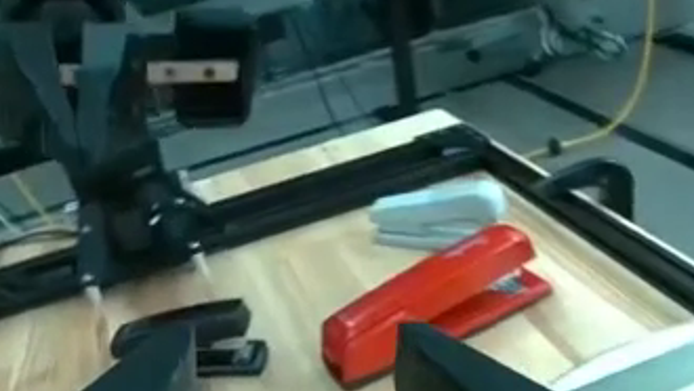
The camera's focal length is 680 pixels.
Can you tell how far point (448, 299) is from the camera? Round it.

The estimated depth of point (448, 299) from the camera is 49 cm.

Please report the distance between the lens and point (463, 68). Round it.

Point (463, 68) lies at roughly 359 cm from the camera.

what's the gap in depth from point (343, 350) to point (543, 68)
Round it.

The distance from the camera to point (543, 68) exceeds that to point (343, 350) by 294 cm.

